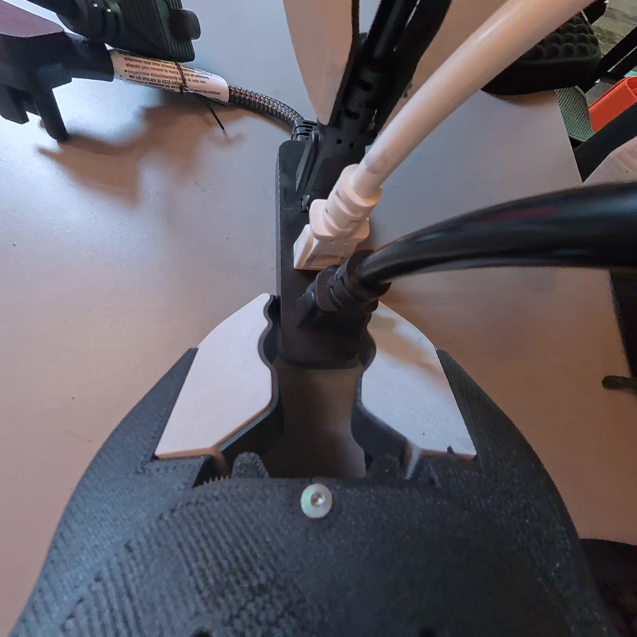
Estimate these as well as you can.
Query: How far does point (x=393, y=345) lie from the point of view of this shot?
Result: 0.095 meters.
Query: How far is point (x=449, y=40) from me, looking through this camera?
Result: 0.067 meters.
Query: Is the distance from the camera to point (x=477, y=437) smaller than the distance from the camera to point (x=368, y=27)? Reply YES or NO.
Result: YES.
